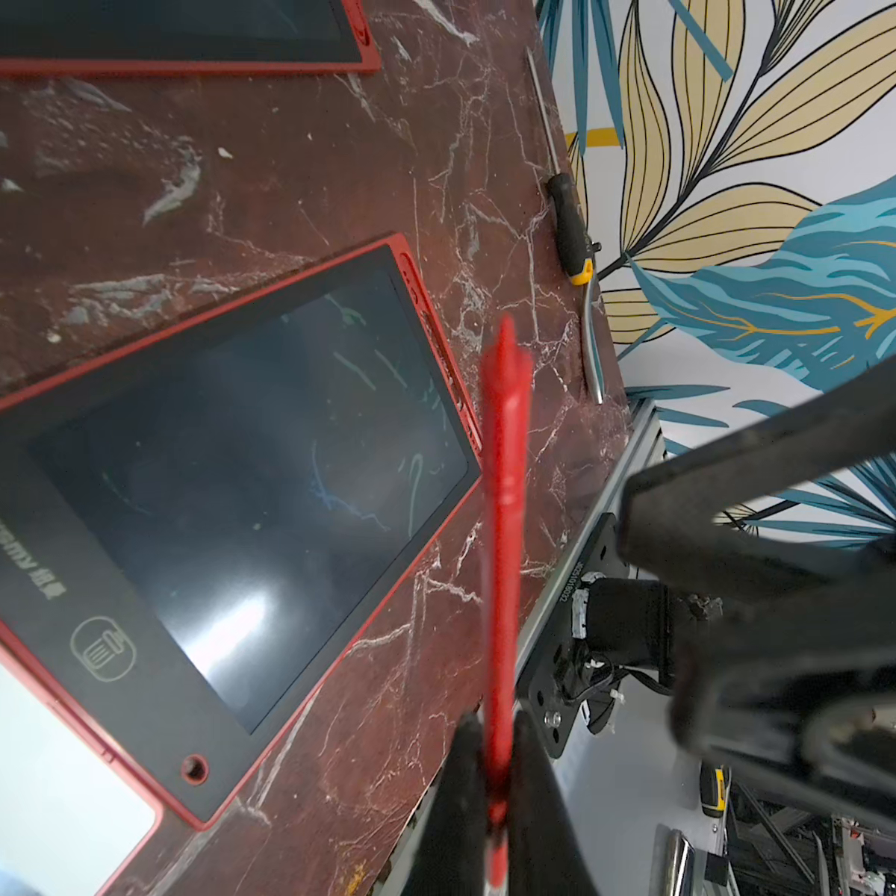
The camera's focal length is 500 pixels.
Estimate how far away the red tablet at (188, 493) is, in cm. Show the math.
Physical size ≈ 14.7 cm
Opposite edges: (127, 345), (286, 726)
Size in pixels = √((286 - 127)² + (726 - 345)²) = 413 px
Distance from the camera = focal length × physical size / size in pixels = 500 × 14.7 / 413 = 17.8 cm
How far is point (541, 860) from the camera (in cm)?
6.2
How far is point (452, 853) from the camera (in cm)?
6.3
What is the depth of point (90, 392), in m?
0.16
